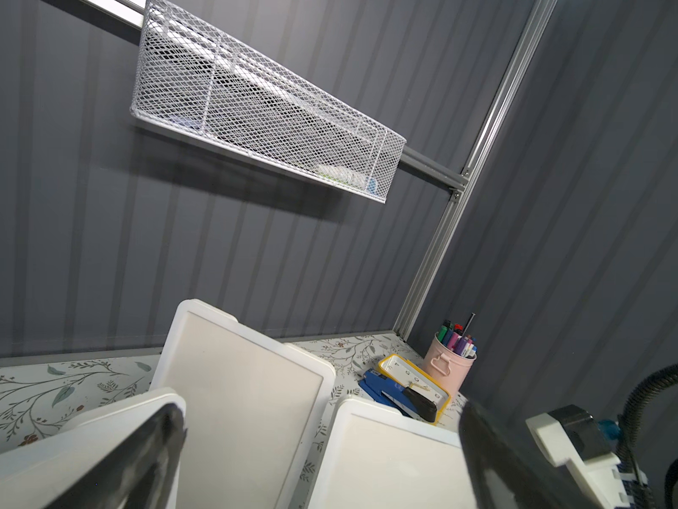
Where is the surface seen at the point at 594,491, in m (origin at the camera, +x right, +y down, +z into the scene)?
(0.197, 0.172, 0.236)

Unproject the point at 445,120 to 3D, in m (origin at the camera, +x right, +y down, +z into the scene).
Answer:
(0.253, -0.301, 0.704)

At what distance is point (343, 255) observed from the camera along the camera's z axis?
690 millimetres

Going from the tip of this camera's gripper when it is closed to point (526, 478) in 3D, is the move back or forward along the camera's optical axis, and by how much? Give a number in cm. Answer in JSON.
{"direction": "back", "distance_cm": 2.7}

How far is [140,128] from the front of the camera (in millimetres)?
372

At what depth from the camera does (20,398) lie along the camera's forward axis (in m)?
0.323

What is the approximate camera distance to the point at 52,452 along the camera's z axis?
4.86 inches

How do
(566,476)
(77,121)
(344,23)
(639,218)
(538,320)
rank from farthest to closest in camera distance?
(538,320), (639,218), (344,23), (77,121), (566,476)

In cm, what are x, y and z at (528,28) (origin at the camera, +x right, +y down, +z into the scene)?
(45.8, -51.7, 73.1)

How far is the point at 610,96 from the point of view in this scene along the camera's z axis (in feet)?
2.050

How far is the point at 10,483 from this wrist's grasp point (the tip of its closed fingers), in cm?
13.8

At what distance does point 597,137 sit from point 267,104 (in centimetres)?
69.1

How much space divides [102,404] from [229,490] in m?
0.232

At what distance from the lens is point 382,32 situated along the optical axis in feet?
1.710

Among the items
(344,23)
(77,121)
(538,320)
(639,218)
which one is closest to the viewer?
(77,121)

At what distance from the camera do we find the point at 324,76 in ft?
1.617

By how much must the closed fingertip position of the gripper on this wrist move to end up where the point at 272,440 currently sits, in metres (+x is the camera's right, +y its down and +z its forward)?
(-0.055, 0.111, 0.166)

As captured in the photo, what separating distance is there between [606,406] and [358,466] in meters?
0.610

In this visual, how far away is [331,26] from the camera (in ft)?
1.529

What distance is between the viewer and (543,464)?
0.072 metres

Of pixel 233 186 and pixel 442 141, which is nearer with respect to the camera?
pixel 233 186

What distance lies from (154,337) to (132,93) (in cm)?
37.2

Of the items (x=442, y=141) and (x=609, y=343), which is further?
(x=442, y=141)

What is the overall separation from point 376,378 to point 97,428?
0.514 metres

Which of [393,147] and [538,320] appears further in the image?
[538,320]

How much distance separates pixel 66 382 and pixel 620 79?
3.574 feet

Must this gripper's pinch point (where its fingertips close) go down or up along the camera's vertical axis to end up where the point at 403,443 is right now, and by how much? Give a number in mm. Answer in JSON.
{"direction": "down", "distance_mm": 109}
